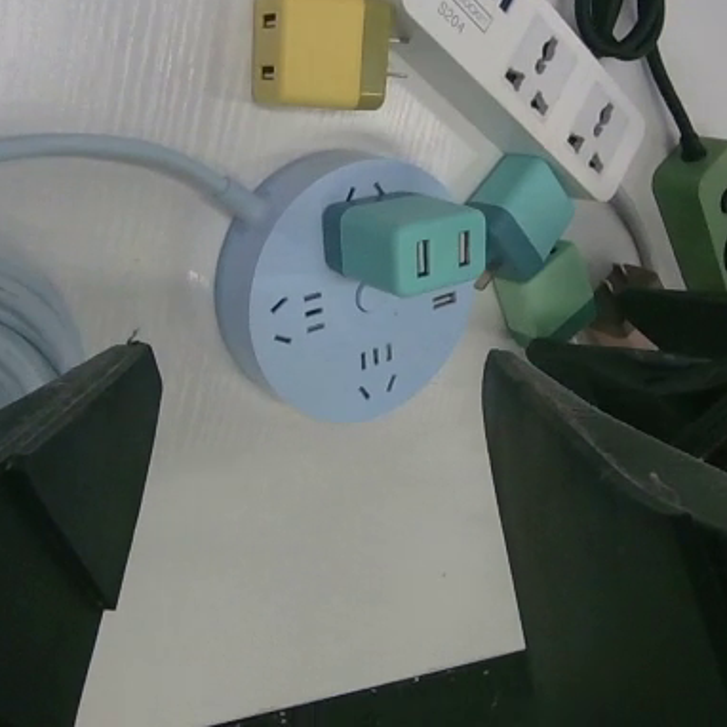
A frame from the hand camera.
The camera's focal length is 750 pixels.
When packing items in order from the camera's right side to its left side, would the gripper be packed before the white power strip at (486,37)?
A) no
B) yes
A
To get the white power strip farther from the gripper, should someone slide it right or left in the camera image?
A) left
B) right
B
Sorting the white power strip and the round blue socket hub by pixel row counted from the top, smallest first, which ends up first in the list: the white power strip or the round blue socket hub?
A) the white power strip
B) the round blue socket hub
A
